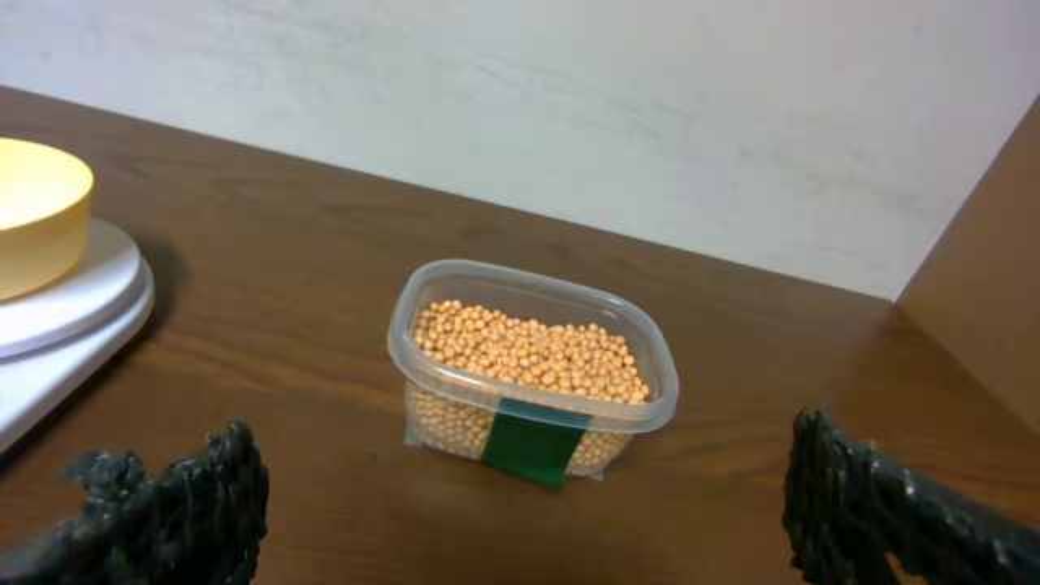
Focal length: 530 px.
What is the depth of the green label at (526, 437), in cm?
28.1
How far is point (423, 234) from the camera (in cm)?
51.1
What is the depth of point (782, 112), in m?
0.57
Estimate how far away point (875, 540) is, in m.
0.07
